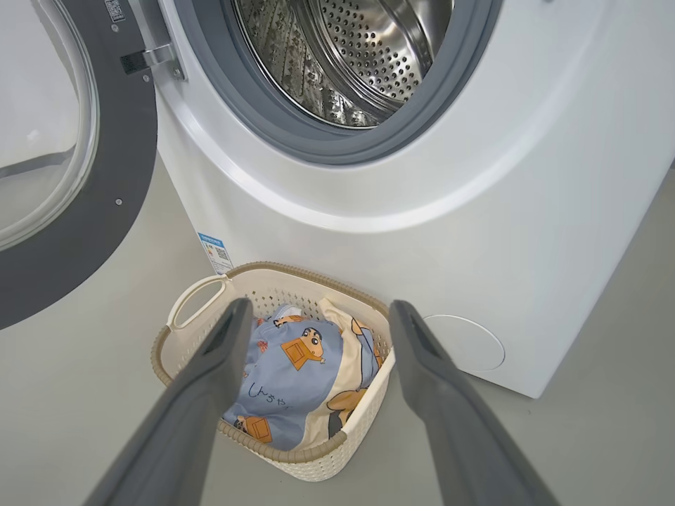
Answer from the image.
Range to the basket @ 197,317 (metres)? 0.485
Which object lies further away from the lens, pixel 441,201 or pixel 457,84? pixel 441,201
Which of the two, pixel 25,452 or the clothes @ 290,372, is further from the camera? pixel 25,452
